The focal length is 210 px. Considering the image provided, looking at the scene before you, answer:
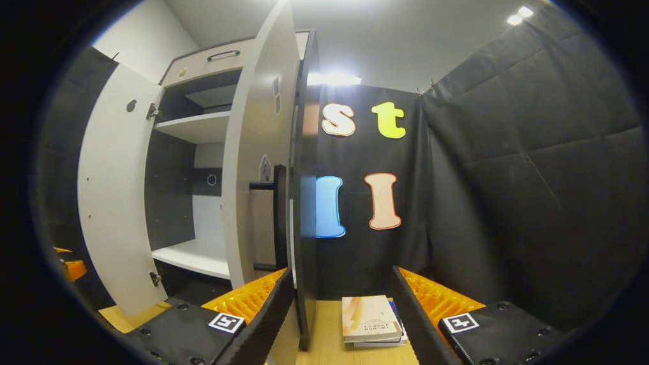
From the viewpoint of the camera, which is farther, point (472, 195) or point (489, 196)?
point (472, 195)

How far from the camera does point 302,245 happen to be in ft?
1.380

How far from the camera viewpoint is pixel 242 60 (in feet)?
1.502

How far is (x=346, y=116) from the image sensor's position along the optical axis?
101.0cm

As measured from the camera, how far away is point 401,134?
1044 millimetres

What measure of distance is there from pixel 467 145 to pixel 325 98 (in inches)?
30.31

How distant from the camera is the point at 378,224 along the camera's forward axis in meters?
0.930

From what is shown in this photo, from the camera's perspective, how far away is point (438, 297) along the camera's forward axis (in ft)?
0.290

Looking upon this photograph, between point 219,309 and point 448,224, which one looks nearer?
point 219,309

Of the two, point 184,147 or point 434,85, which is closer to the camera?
point 184,147

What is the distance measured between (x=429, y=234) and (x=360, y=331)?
668 millimetres

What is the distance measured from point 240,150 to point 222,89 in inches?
23.54

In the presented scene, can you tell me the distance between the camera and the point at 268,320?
0.282 feet

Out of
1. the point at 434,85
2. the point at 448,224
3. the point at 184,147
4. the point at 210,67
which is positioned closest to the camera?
the point at 210,67

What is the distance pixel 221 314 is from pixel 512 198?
2.626ft

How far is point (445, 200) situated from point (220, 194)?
1.006m

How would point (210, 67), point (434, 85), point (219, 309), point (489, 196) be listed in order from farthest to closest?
point (434, 85) > point (489, 196) > point (210, 67) > point (219, 309)

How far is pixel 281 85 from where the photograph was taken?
299 mm

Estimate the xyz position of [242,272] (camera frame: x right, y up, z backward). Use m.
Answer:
(-0.081, -0.097, -0.167)

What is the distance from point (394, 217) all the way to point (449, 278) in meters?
0.454

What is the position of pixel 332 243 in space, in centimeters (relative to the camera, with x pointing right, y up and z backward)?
(3.4, -31.3, -88.1)

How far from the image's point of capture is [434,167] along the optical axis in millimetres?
950

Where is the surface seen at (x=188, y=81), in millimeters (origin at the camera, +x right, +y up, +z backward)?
(-457, 374, -477)
